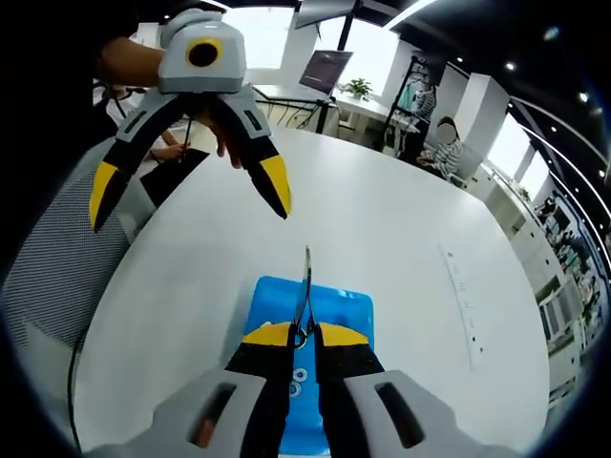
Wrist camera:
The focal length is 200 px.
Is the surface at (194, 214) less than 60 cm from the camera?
yep

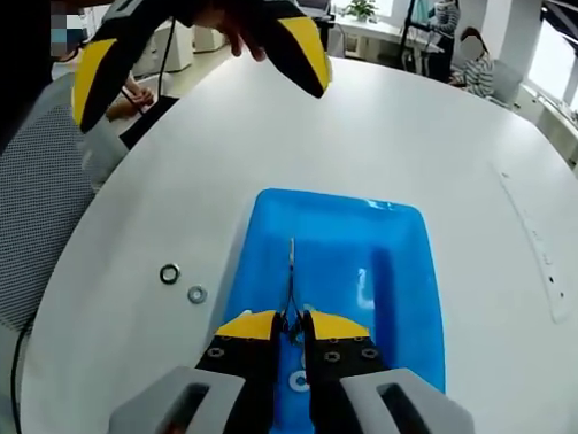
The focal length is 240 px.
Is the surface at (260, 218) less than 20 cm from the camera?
yep

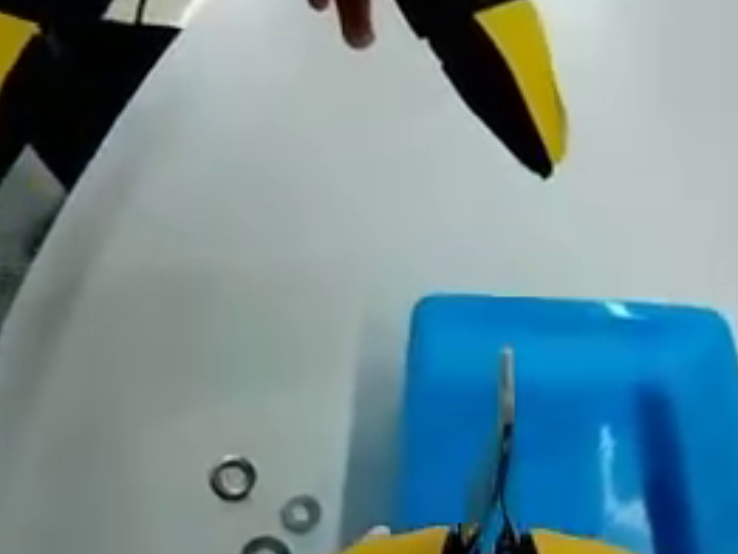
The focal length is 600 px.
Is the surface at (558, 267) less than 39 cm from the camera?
yep

